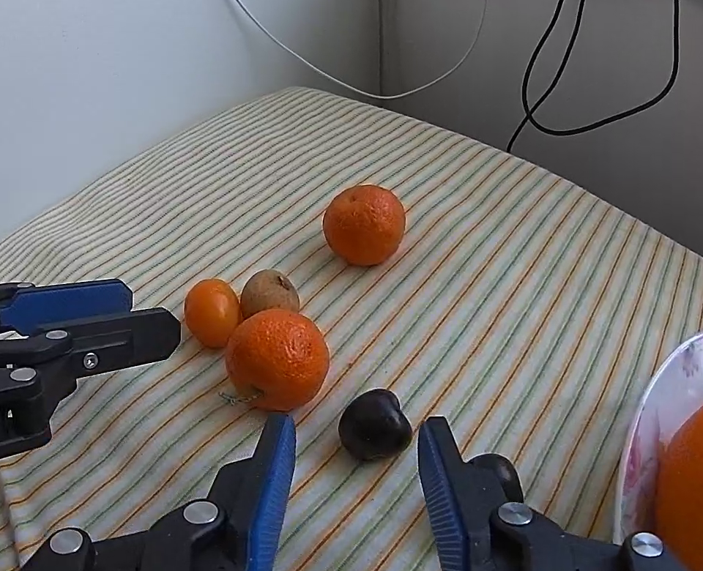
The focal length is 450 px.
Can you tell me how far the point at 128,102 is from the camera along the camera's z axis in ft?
0.963

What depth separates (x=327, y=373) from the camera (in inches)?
6.84

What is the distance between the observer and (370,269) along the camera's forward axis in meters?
0.215

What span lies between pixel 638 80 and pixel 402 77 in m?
0.262

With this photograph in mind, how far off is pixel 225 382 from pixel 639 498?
6.02 inches

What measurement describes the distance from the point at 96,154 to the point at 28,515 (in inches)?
10.32

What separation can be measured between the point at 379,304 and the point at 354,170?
0.364 ft

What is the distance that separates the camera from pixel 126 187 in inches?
11.26

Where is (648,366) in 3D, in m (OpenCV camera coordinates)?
(0.130, 0.033, 0.165)

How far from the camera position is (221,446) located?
5.84 inches

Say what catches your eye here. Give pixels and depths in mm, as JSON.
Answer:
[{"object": "dark plum", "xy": [374, 433], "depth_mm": 139}]

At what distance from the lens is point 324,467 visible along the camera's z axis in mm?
145

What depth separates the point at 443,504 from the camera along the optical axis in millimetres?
85

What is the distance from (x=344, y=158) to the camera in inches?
11.31

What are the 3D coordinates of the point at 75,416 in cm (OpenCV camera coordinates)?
(-11.5, 5.2, 15.6)

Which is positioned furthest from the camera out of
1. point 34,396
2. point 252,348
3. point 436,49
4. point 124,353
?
point 436,49

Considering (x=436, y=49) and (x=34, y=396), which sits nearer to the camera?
(x=34, y=396)

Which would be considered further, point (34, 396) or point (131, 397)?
point (131, 397)
